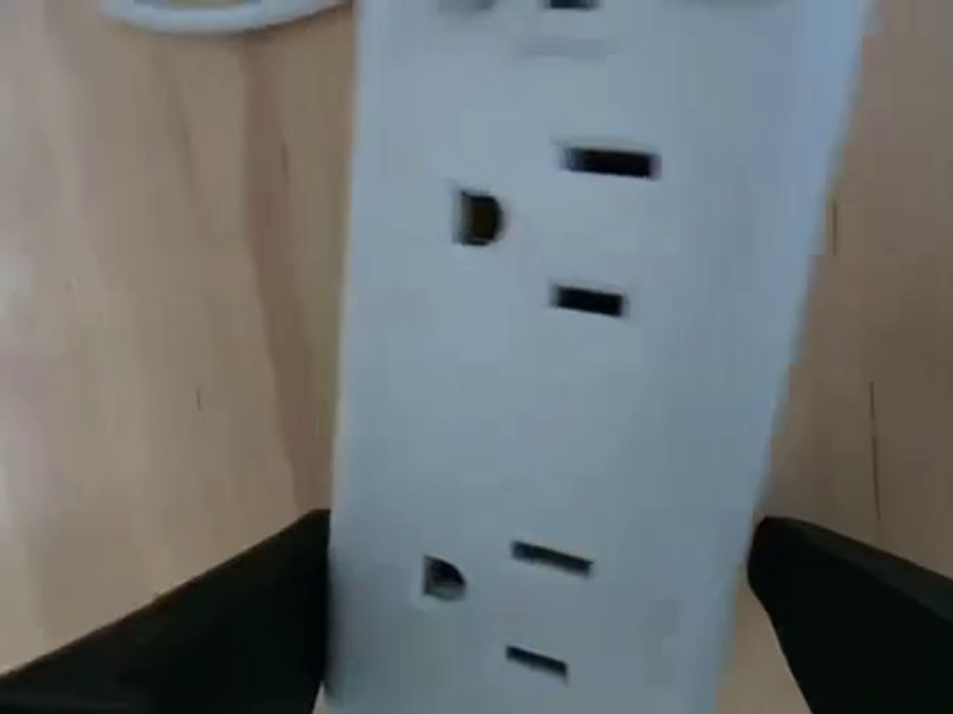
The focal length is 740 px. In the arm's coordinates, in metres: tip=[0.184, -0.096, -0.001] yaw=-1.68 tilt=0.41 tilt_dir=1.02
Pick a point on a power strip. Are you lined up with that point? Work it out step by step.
Power strip: pixel (576, 387)
Spot straight below the gripper: (537, 545)
Error right in the image ≈ 0.012 m
Error up in the image ≈ 0.028 m
Image right, in the arm's axes = (cos(yaw), sin(yaw)) = (cos(-1.68), sin(-1.68)) = (-0.109, -0.994)
Image up, in the arm's axes = (-sin(yaw), cos(yaw)) = (0.994, -0.109)
Move = error right × image right + error up × image up = 0.012 × (-0.109, -0.994) + 0.028 × (0.994, -0.109) = (0.027, -0.015) m
Goal = tip + move = (0.184, -0.096) + (0.027, -0.015) = (0.211, -0.111) m
Length of the move = √(0.027² + (-0.015)²) = 0.031 m
Lined up (within 0.02 m)? 0.031 ≥ 0.02, so no
